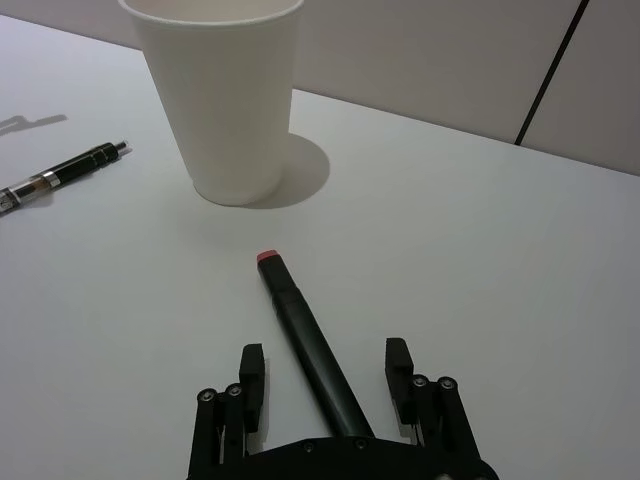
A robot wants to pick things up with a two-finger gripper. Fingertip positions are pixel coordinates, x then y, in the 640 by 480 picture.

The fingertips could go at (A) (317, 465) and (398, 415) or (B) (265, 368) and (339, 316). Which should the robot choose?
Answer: B

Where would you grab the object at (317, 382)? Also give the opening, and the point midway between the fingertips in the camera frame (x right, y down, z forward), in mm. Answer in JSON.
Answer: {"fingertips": [[266, 352], [335, 325]], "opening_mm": 38, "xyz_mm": [-8, 50, 200]}

